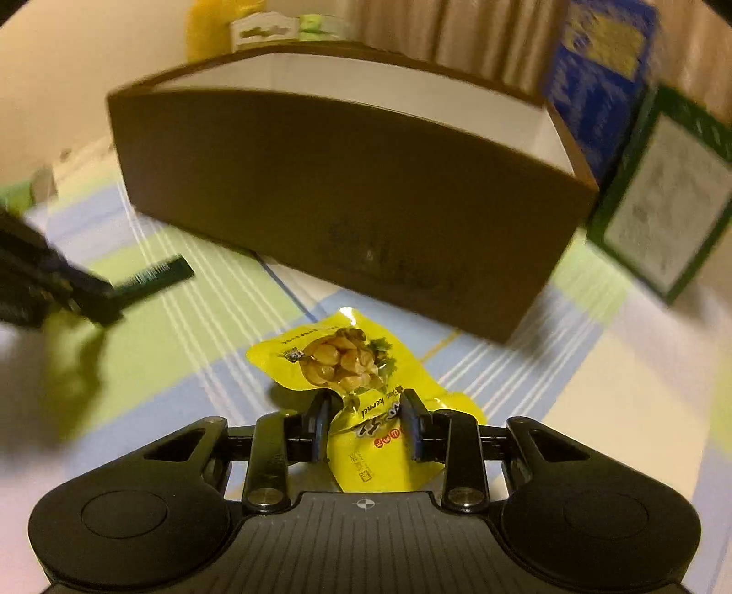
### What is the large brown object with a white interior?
It is an open box.

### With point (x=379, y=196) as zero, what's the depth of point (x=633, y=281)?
About 11.2 centimeters

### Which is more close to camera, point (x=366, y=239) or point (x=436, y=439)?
Point (x=436, y=439)

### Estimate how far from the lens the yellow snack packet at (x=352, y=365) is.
About 13.8 centimeters

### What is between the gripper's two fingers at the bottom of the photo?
A crumpled yellow snack packet is between the fingers.

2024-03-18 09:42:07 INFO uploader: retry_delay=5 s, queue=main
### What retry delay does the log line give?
The log line gives a retry delay of 5 s.

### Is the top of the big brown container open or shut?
Open

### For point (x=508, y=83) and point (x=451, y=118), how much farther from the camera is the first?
About 65.6 centimeters

